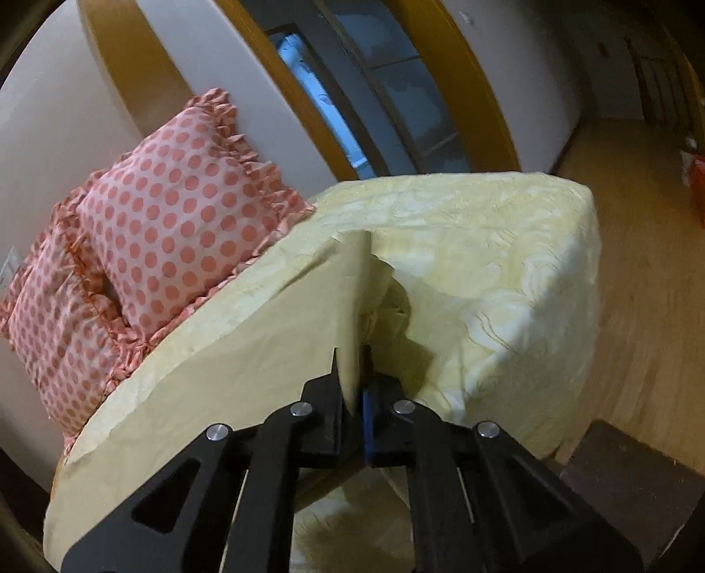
Prompt: How much distance separates the camera from the spot at column 465, row 126?
Response: 117.7 centimetres

Prompt: What's the z-distance of the spot at column 283, row 91 from the camera?
Response: 56.4 centimetres

Prompt: Please determine how far apart the spot at column 283, row 91 and the spot at column 236, row 218 are.
Response: 42.8 centimetres

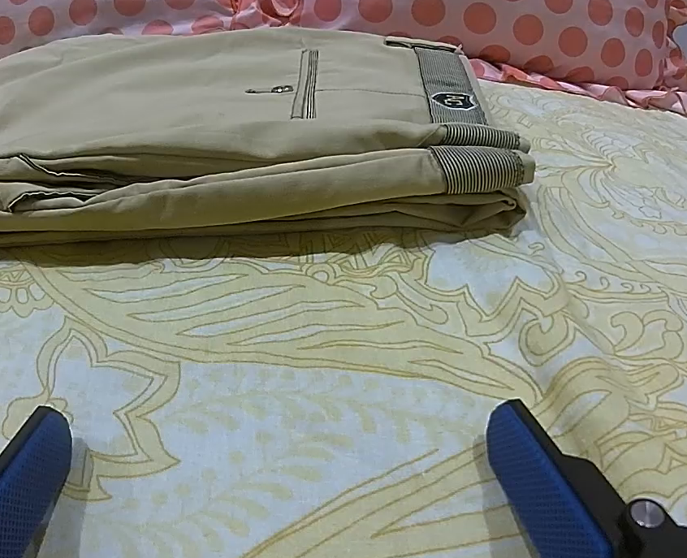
Prompt: How much distance separates the camera from the spot at column 380, row 49?
Response: 29.9 centimetres

Prompt: What's the z-distance of the spot at column 405, row 83 from the camera?
Response: 27.1 centimetres

Prompt: Please determine how far apart the spot at column 129, row 88 and the spot at column 249, row 285 are.
Response: 17.3 centimetres

